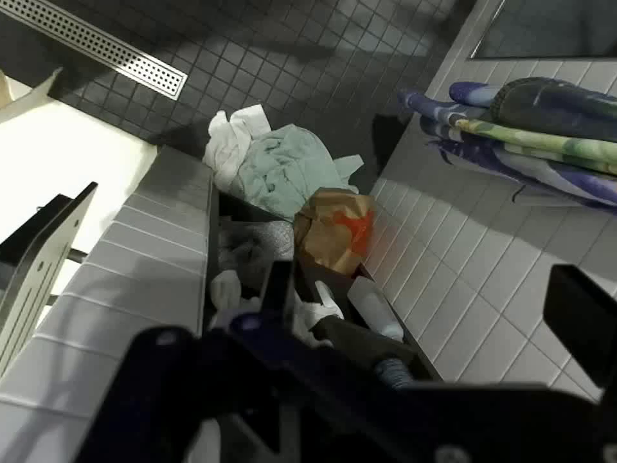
**Say the depth of the spot at pixel (560, 397). Measure in mm. A rough figure will do. Format: JSON**
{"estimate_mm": 92}

**How far from the camera would you say the spot at pixel (24, 278) is (mm)? A rough figure will do. Format: JSON**
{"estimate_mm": 630}

**dist the spot at pixel (87, 63) to the spot at pixel (560, 397) (mm)? A rough figure will do. Format: JSON**
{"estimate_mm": 1142}

**What is the distance between the camera and the spot at pixel (119, 139) (mm)? A rough figure will do. Format: JSON**
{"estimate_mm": 1121}

**Is it more than 2100 millimetres from the camera to the spot at pixel (87, 63)? Format: JSON**
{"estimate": false}

**Which lies at the greater depth: the spot at pixel (229, 96) or the spot at pixel (246, 326)? Format: JSON**
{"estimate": "spot at pixel (229, 96)"}

**Estimate how far from the lens the spot at pixel (201, 135) is. Measure in mm. A rough figure will do. Format: JSON**
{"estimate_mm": 1093}

